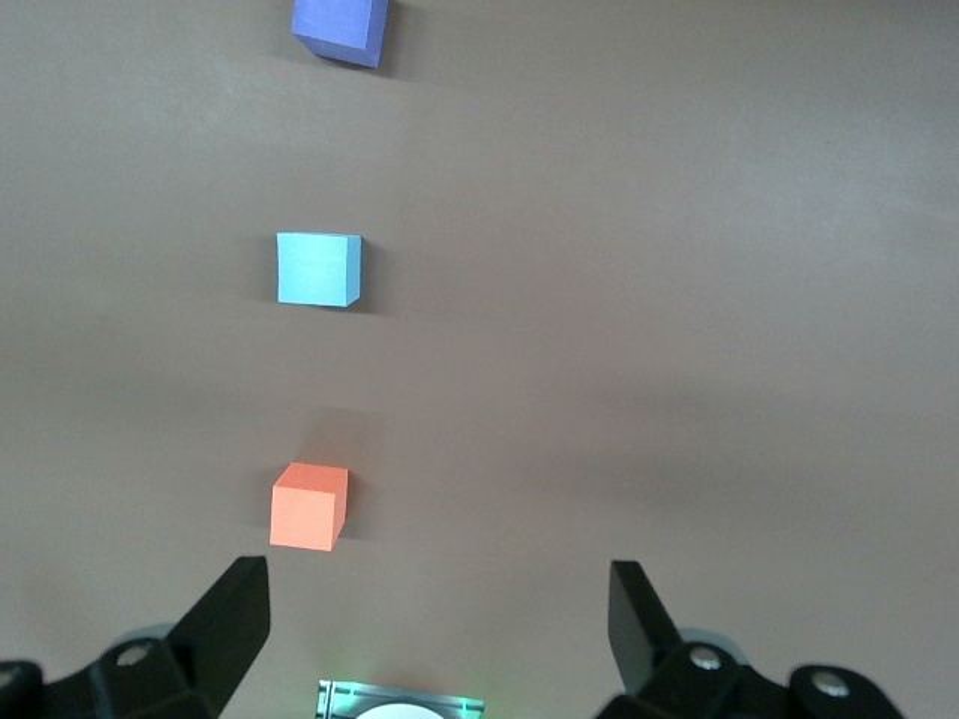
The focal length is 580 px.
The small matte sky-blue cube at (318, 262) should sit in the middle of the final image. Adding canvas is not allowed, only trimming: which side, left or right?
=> right
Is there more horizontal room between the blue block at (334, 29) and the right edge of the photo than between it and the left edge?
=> yes
